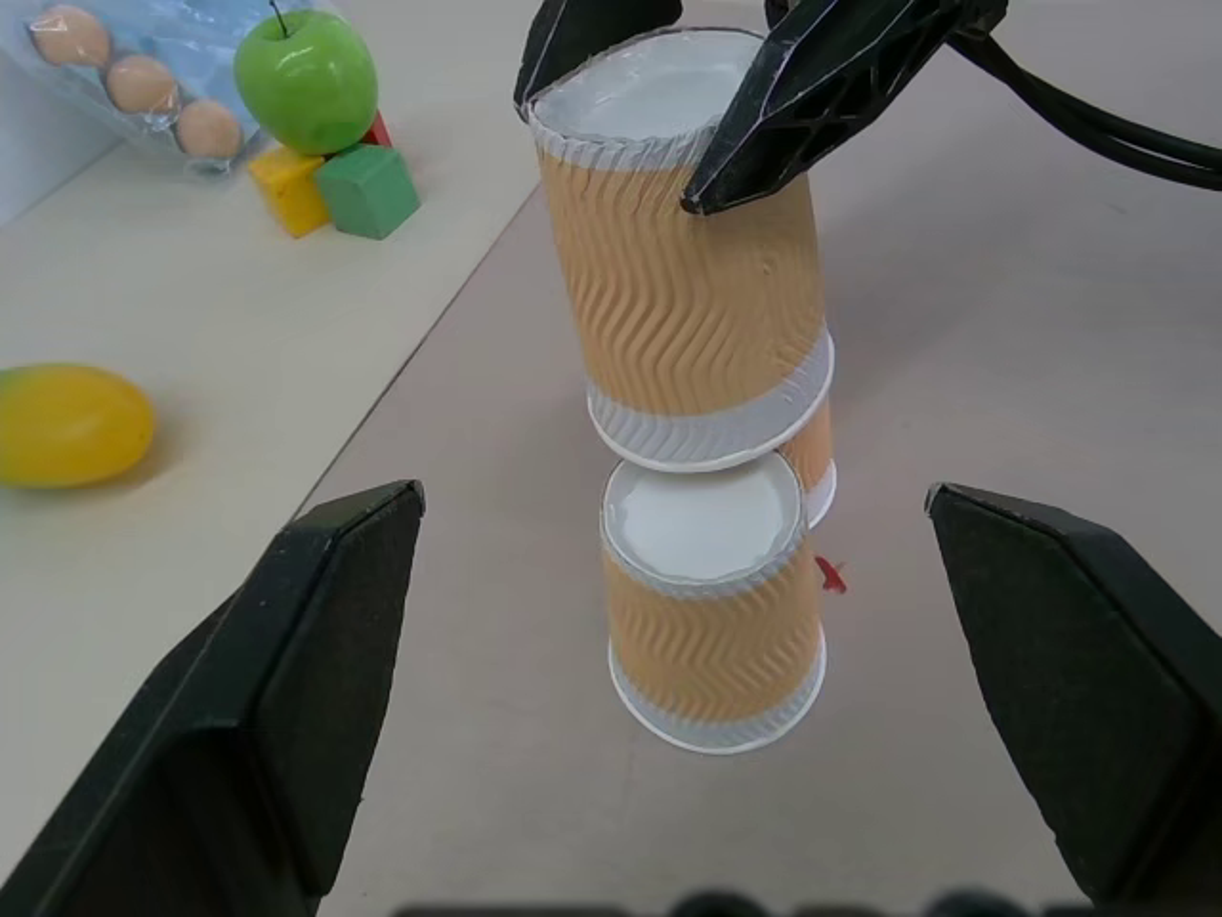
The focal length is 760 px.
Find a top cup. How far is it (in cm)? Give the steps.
Location: (678, 289)
Opposite edges: (643, 37), (733, 465)
Size in pixels = √((733 - 643)² + (465 - 37)²) = 437 px
Physical size ≈ 10.1 cm
Depth = focal length · physical size / size in pixels = 760 · 10.1 / 437 = 17.6 cm
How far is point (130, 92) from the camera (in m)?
0.53
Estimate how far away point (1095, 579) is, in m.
0.07
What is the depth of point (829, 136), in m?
0.14
